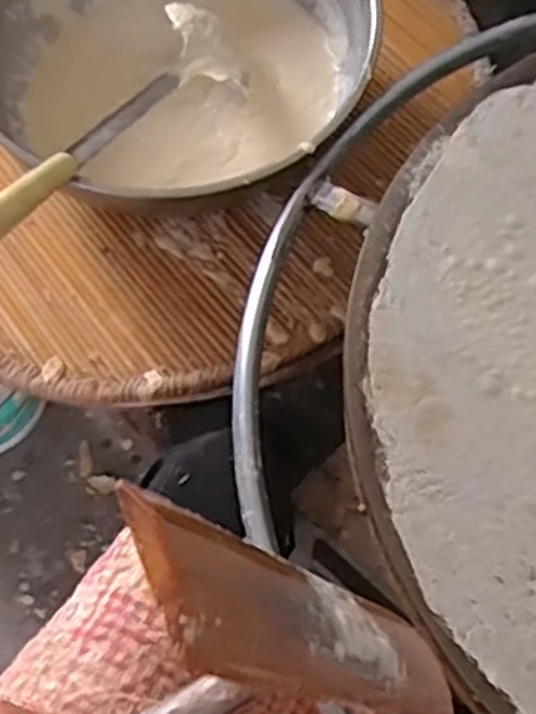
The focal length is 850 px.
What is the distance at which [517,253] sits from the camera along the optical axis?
558 mm

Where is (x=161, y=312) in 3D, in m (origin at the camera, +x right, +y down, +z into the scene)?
(-0.089, -0.037, 0.705)

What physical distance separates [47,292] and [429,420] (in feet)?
1.189

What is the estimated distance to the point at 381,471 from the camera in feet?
1.648

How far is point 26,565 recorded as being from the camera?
1.064m

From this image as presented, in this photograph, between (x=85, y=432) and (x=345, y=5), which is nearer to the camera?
(x=345, y=5)

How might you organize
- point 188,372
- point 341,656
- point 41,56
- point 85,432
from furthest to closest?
point 85,432, point 41,56, point 188,372, point 341,656

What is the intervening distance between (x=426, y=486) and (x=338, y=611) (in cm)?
19.0

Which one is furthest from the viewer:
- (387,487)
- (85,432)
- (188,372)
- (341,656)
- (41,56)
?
(85,432)

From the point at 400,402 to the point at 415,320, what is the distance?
0.057m

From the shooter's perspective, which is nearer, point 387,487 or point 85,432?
point 387,487

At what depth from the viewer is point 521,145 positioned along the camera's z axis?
59.3 centimetres

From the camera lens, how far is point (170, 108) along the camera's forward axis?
2.412 ft

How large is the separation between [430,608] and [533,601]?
0.056 metres

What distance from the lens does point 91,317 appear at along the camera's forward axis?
0.706m

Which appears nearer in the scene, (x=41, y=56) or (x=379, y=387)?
(x=379, y=387)

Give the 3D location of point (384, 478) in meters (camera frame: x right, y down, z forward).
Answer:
(0.068, 0.071, 0.500)

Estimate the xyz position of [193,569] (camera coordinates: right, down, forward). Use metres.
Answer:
(-0.020, 0.057, 0.228)

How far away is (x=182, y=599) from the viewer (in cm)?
21.6

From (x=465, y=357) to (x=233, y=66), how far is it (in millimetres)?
336

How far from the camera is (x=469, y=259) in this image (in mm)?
557

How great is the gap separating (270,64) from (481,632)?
523 millimetres

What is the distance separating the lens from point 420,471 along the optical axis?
501mm
